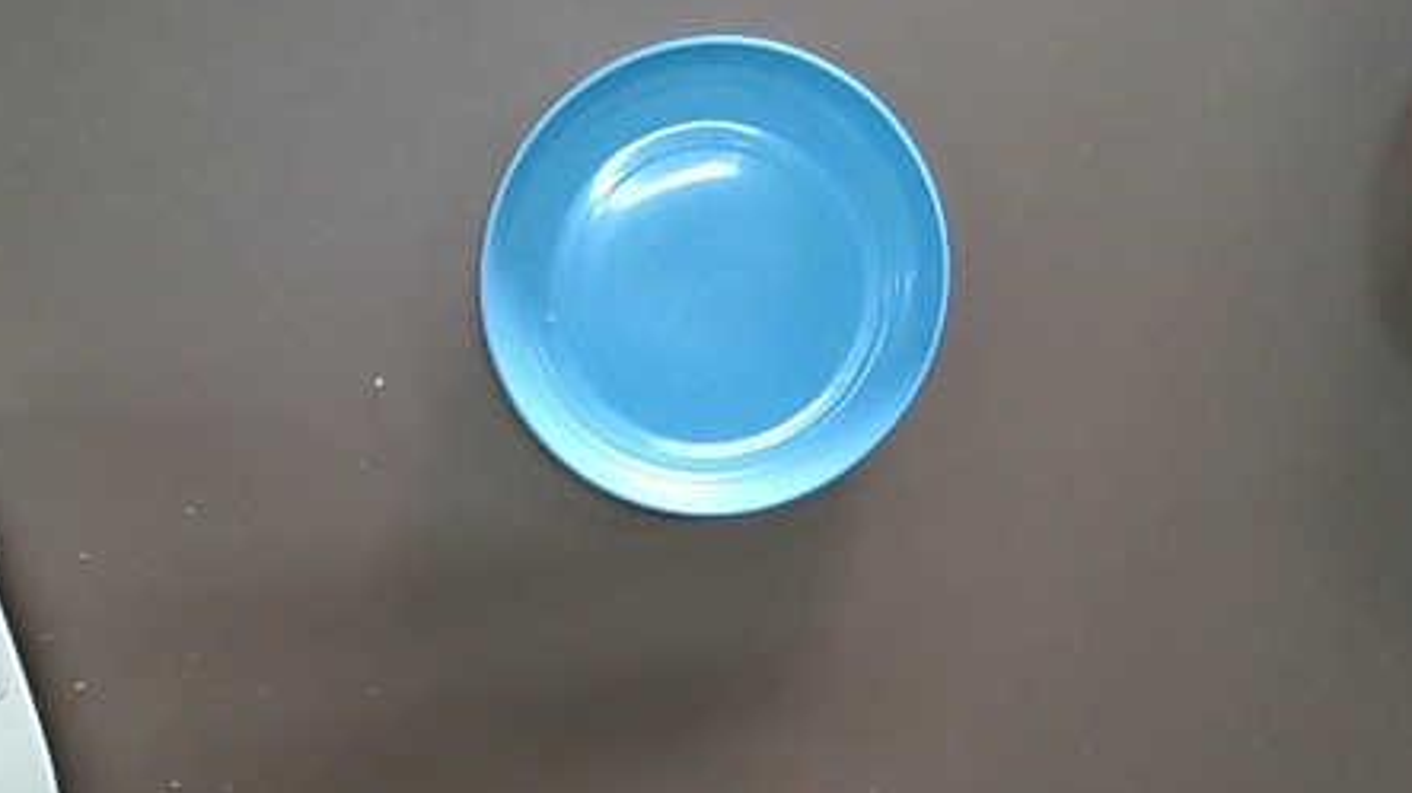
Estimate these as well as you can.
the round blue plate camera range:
0.53 m
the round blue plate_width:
0.20 m
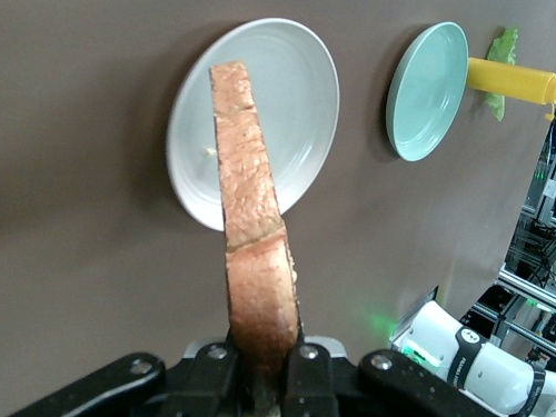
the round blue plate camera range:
0.62 m
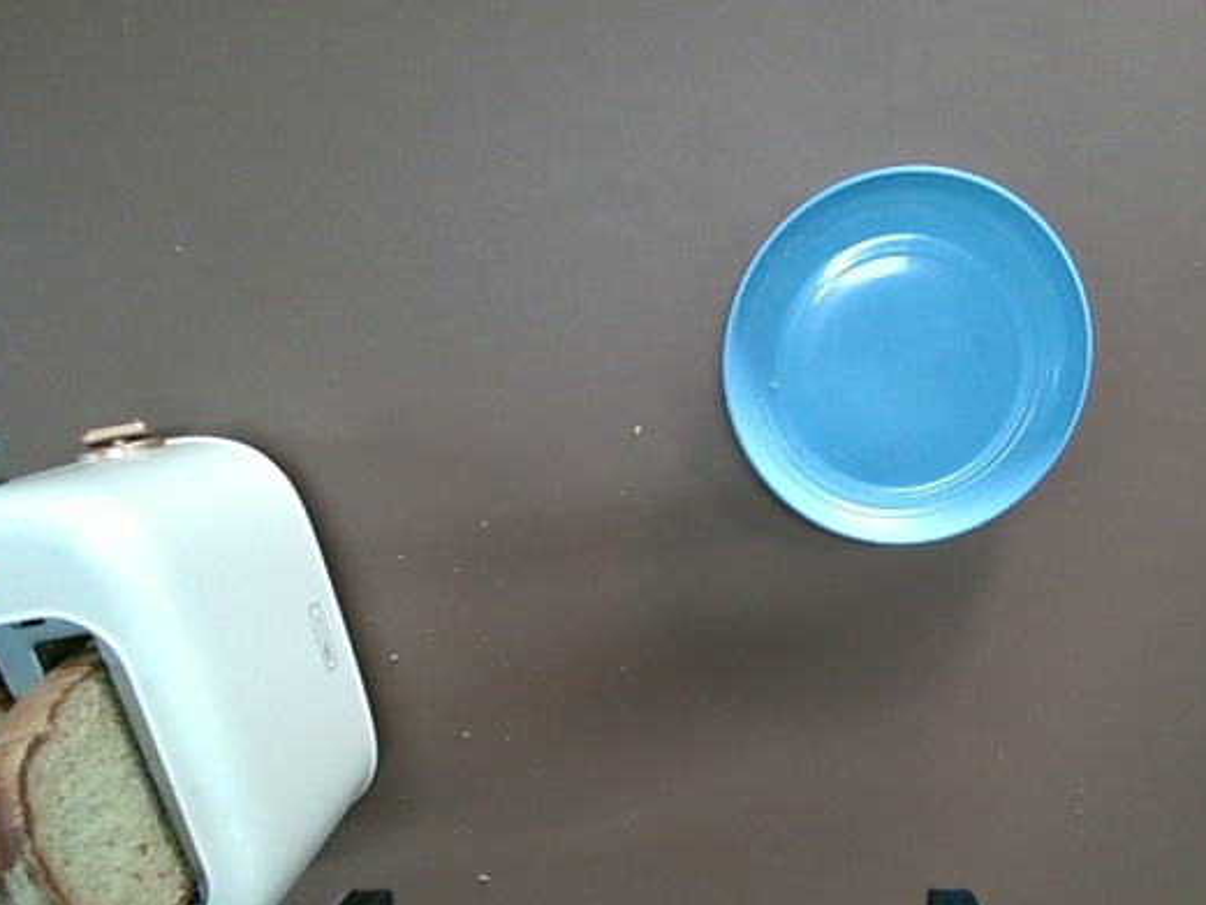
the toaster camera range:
0.37 m
